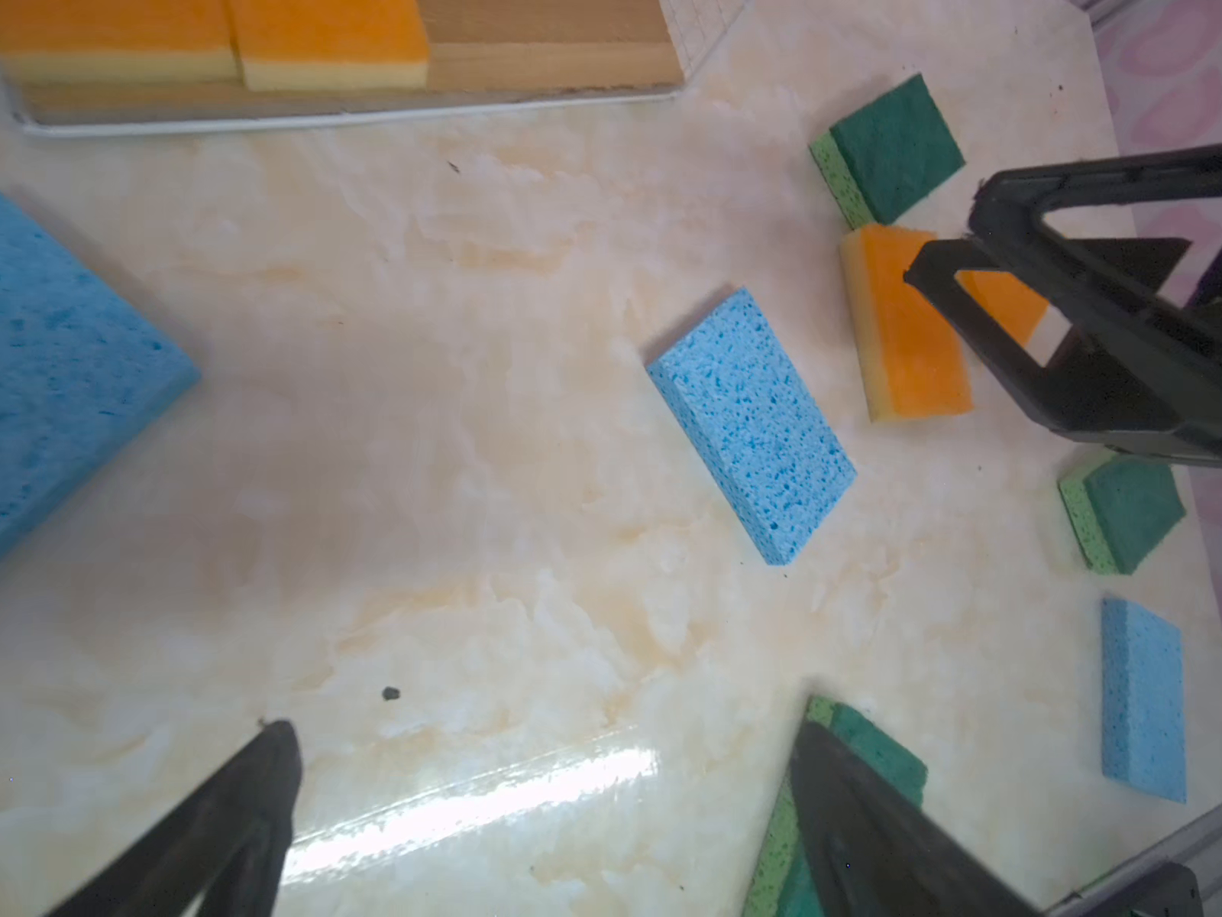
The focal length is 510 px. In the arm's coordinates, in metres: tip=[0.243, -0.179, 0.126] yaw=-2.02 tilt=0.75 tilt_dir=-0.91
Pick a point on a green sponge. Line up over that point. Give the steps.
Green sponge: at (888, 154)
Going straight down, the gripper lands at: (420, 654)
Error right in the picture ≈ 0.287 m
Error up in the picture ≈ 0.276 m
Picture right, in the arm's axes = (cos(yaw), sin(yaw)) = (cos(-2.02), sin(-2.02)) = (-0.434, -0.901)
Picture up, in the arm's axes = (-sin(yaw), cos(yaw)) = (0.901, -0.434)
Move = error right × picture right + error up × picture up = 0.287 × (-0.434, -0.901) + 0.276 × (0.901, -0.434) = (0.124, -0.378) m
New position = tip + move = (0.243, -0.179) + (0.124, -0.378) = (0.367, -0.557) m
Distance to move = √(0.124² + (-0.378)²) = 0.398 m
Lined up before moving (within 0.02 m)? 0.398 ≥ 0.02, so no
